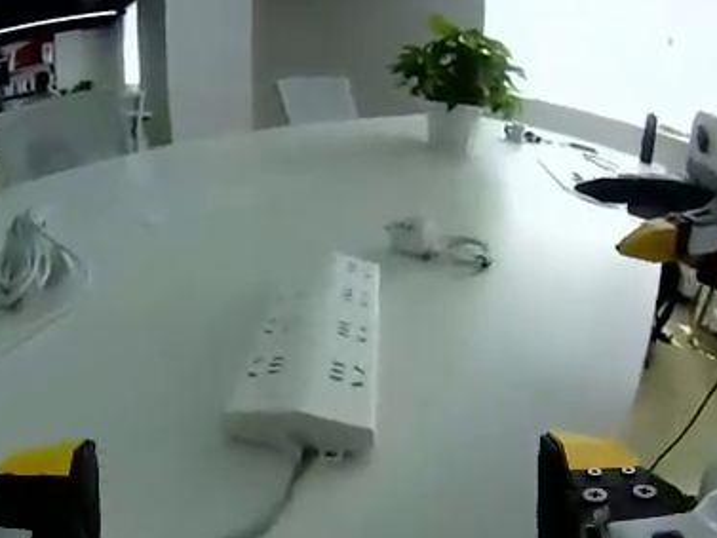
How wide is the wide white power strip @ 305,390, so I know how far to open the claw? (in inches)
3
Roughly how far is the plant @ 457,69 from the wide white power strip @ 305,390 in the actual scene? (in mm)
934
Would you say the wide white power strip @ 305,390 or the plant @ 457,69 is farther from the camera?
plant
